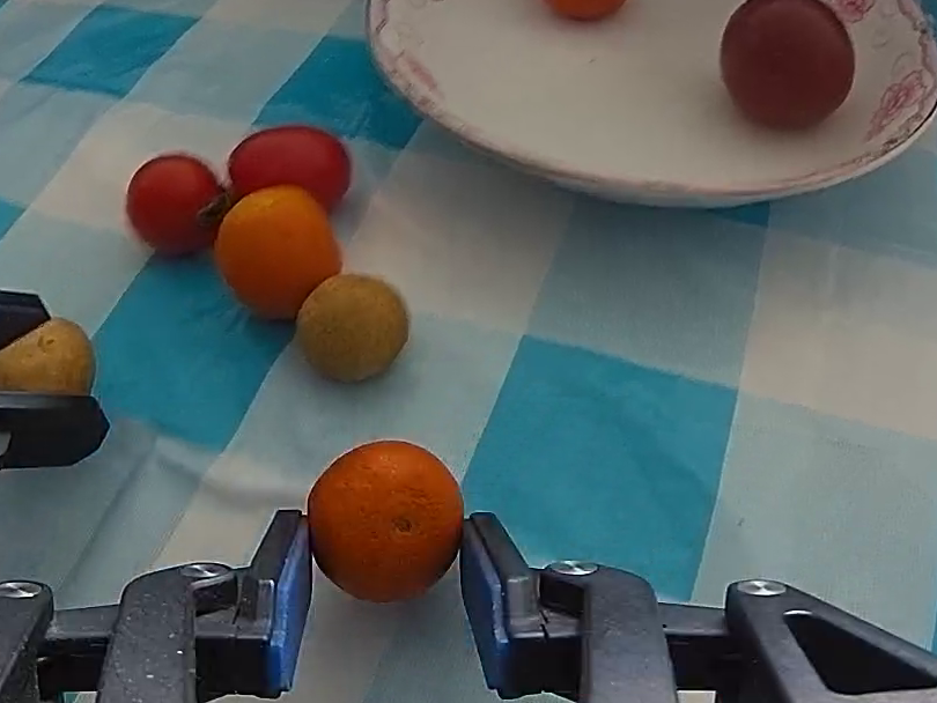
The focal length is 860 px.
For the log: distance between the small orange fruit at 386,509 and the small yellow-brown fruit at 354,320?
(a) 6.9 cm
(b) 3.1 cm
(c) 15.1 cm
(a) 6.9 cm
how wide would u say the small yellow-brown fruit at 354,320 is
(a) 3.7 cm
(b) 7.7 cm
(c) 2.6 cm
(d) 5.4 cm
(c) 2.6 cm
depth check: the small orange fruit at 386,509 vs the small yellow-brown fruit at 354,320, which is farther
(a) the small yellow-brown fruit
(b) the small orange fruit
(a) the small yellow-brown fruit
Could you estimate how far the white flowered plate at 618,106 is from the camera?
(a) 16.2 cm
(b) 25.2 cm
(b) 25.2 cm
